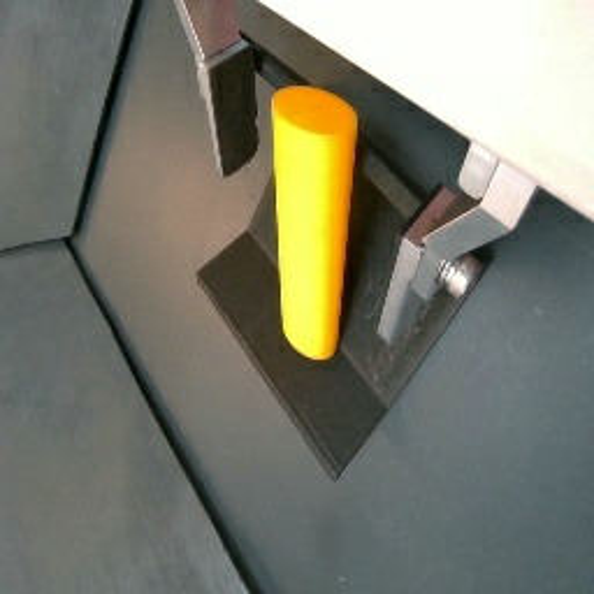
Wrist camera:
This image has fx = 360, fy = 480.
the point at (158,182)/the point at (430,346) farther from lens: the point at (158,182)
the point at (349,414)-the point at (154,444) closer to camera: the point at (349,414)
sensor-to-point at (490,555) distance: 0.177 meters
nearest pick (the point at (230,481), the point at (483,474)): the point at (483,474)
